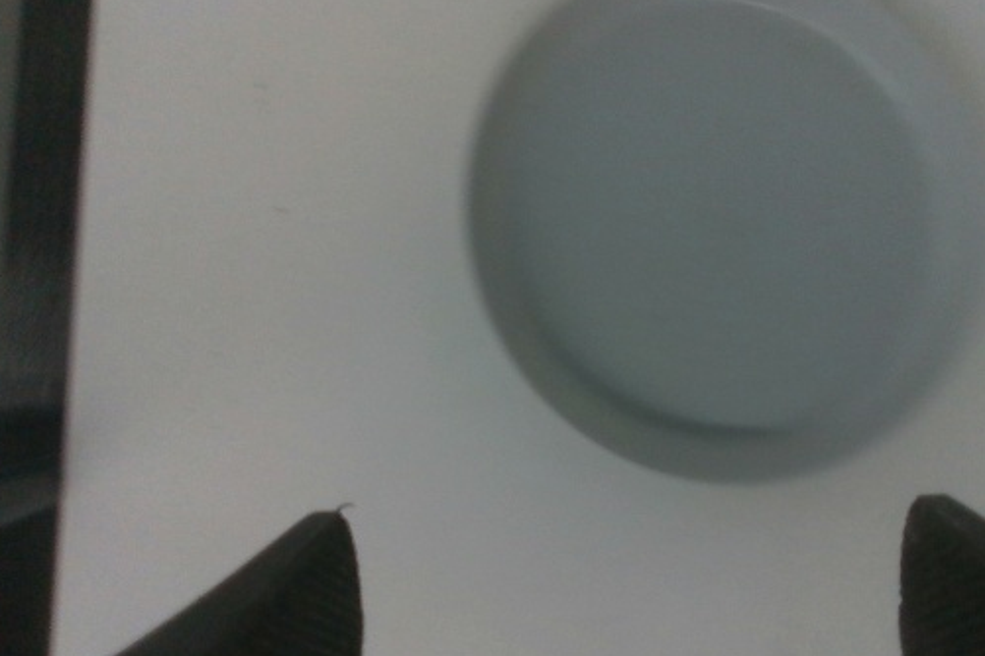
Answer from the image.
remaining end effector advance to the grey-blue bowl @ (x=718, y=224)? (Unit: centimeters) 21.8 centimeters.
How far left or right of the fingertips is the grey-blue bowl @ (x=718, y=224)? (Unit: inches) Right by 1.6 inches.
